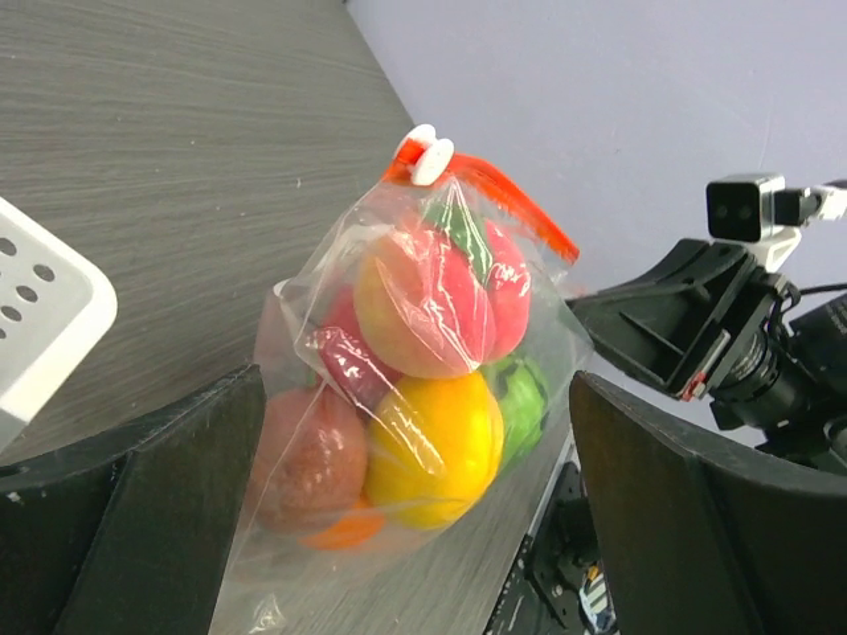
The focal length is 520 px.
<question>If a scanner read the photo column by column starting from the left, which would it reach first: the green fruit near column 454, row 218 or the red fruit near column 310, row 466? Answer in JSON.</question>
<answer>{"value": "the red fruit"}</answer>
<question>Ignoring the half of the frame that the part of the white slotted basket near column 57, row 298 is in, which half remains to look at, right or left? Answer in JSON.</question>
<answer>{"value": "right"}</answer>
<question>Which sideways error, left or right from the camera's view, does the red fruit near column 310, row 466 have when the gripper is the reference? Answer in JSON.</question>
<answer>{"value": "left"}</answer>
<question>If detections are sorted by top-left-origin y in ascending order, which comes first, the yellow fruit near column 437, row 429 or the green fruit near column 454, row 218? Answer in JSON.</question>
<answer>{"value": "the green fruit"}</answer>
